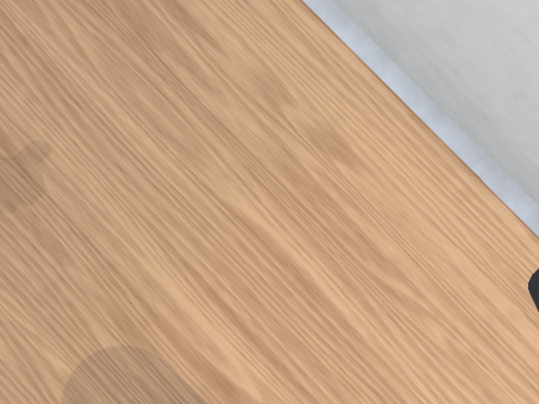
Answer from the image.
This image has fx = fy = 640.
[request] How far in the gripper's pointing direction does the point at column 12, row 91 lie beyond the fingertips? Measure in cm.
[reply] 33.9 cm.
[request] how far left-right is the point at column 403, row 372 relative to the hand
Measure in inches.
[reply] Right by 3.9 in.
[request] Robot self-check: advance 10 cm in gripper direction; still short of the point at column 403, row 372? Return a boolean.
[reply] True
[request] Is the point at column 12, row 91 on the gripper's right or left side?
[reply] Left.
